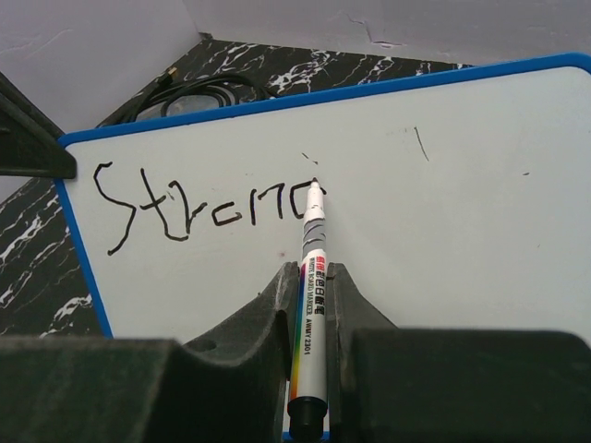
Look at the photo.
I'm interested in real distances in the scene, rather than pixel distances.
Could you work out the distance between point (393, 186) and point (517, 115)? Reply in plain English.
About 0.067 metres.

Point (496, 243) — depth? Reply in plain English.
0.197 metres or so.

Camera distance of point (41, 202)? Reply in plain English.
Roughly 0.550 metres from the viewpoint.

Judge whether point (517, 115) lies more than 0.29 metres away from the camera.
Nope.

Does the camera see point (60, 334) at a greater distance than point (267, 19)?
Nope.

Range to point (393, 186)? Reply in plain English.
0.203 metres from the camera.

